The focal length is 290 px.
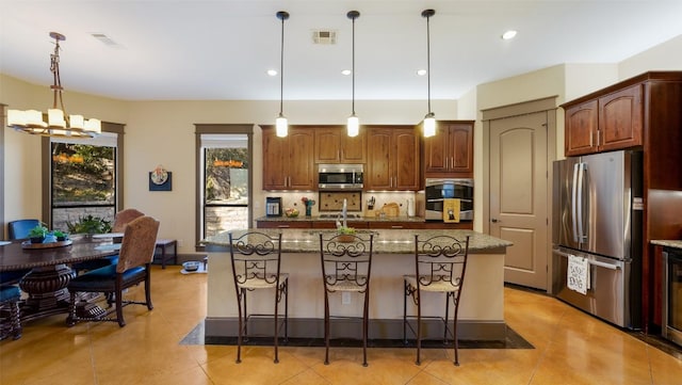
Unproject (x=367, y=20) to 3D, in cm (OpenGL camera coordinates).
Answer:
(27, 175, -290)

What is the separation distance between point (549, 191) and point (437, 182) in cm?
149

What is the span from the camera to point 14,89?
4.25 metres

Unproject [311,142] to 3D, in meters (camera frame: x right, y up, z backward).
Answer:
(-0.51, 0.88, -5.00)

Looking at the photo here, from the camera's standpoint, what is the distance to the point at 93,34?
10.3 feet

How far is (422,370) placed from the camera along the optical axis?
228 centimetres

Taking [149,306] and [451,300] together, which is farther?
[149,306]

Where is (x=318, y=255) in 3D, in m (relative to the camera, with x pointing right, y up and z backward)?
(-0.22, -0.61, -2.75)

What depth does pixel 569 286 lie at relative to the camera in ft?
11.5

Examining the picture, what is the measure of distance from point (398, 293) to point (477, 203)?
2.61m

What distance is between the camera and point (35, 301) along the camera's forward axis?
10.1 feet

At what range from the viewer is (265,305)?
109 inches

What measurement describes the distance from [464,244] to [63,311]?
14.0 ft

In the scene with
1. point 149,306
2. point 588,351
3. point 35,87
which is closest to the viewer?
point 588,351

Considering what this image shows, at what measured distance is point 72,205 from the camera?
4.98 m

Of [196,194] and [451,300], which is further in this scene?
[196,194]

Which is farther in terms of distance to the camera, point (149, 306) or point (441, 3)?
point (149, 306)

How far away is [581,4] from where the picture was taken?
8.77ft

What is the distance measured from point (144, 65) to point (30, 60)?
137 centimetres

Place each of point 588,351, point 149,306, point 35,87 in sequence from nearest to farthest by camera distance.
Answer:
point 588,351 < point 149,306 < point 35,87

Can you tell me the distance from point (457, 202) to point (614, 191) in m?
1.85

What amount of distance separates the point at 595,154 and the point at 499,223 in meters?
1.47

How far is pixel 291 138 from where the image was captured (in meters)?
5.02
